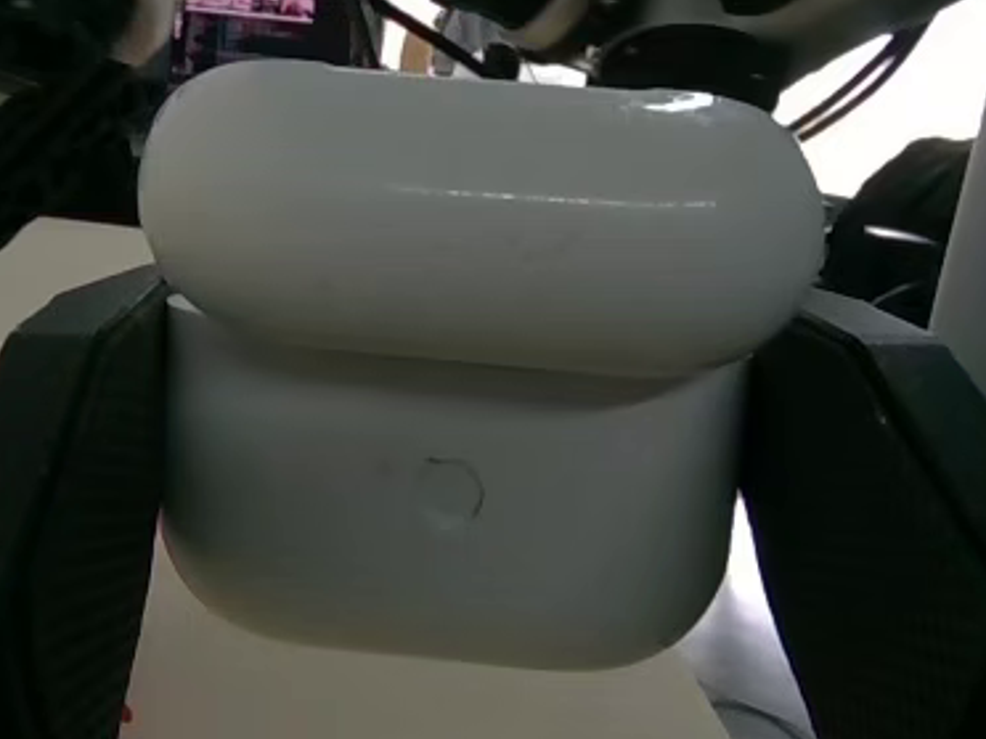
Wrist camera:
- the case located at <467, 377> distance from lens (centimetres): 8.3
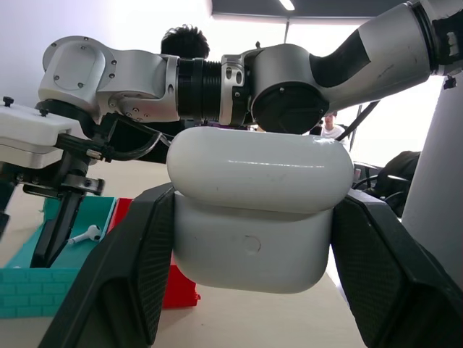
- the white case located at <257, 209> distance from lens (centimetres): 8.2
